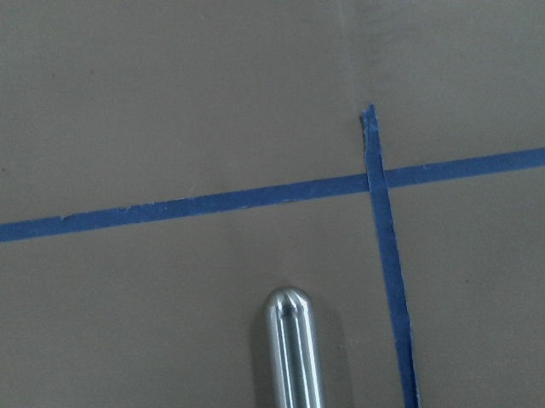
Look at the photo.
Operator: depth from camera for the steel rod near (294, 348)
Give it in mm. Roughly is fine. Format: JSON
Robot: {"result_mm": 200}
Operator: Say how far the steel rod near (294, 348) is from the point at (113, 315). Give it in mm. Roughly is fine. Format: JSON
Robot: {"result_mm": 94}
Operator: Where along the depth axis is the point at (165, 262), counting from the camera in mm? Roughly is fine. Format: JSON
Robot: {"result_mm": 207}
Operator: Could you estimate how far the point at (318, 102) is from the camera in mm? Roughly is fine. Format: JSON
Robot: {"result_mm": 213}
